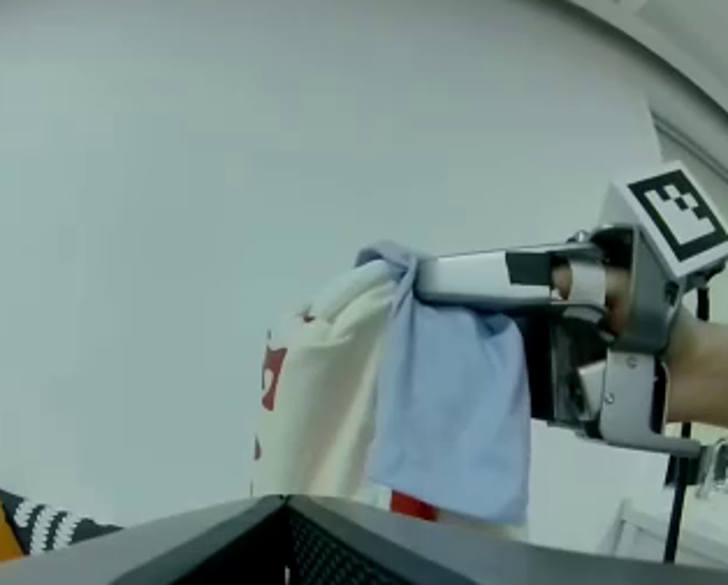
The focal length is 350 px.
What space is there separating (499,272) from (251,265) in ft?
2.28

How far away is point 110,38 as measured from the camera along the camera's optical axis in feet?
2.74

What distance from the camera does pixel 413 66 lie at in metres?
0.95

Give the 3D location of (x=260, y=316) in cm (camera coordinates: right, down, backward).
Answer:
(-23.8, 5.5, -78.4)

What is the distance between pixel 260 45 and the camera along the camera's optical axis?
0.93m

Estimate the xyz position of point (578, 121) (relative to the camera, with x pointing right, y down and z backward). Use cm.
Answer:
(68.1, -53.8, -101.2)

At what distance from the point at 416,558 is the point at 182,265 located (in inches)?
33.09

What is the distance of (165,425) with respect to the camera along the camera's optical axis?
685 mm

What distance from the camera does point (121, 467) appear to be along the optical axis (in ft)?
2.08

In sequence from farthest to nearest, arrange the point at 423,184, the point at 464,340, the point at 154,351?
1. the point at 423,184
2. the point at 154,351
3. the point at 464,340

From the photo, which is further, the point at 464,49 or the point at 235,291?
the point at 464,49

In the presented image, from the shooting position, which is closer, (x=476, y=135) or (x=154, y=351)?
(x=154, y=351)

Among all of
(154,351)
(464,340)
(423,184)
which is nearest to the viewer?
(464,340)

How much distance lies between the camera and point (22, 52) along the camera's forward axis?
749mm

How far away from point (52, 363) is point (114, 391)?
19.2 cm

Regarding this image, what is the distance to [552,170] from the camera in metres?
0.95

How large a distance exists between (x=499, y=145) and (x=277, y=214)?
62.6 centimetres

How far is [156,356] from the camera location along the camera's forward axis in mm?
714

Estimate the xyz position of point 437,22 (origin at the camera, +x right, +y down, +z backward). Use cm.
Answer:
(25.7, -85.6, -99.9)

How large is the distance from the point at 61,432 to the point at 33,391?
13.4cm

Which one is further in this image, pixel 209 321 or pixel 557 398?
pixel 209 321

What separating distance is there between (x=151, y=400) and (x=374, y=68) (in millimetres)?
1076

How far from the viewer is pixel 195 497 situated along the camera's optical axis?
2.175ft
